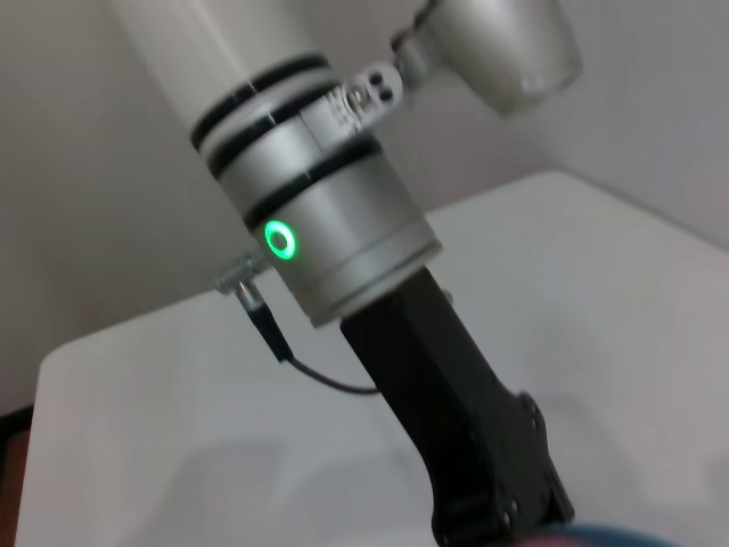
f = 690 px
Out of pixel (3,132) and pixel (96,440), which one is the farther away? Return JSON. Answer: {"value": "pixel (3,132)"}
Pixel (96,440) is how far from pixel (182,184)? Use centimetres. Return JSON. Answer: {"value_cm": 69.9}
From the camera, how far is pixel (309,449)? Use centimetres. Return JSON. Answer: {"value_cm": 49.8}
